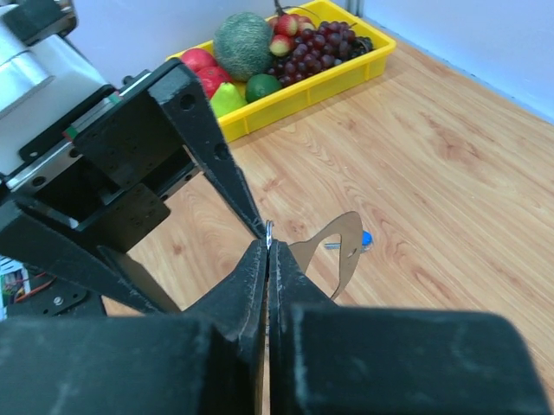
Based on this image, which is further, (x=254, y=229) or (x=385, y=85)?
(x=385, y=85)

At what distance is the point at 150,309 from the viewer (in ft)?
0.62

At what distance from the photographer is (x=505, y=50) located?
62.6 cm

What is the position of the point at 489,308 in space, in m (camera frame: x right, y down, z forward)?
(0.242, 0.115, 0.426)

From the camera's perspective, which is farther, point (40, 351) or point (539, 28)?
point (539, 28)

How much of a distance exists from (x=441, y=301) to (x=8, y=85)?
0.46 m

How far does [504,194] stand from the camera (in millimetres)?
517

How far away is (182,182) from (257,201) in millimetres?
316

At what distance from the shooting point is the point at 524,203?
1.655 feet

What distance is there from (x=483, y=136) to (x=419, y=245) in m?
0.24

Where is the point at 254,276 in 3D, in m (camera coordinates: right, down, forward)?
(-0.006, 0.019, 0.103)

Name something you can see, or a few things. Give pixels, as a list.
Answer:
- blue-headed key (368, 238)

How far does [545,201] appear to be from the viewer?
0.50 m

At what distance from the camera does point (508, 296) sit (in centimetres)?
43.2

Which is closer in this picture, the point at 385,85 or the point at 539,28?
the point at 539,28

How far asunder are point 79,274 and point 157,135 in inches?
2.99

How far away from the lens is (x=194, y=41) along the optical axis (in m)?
0.75

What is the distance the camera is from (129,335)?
3.3cm
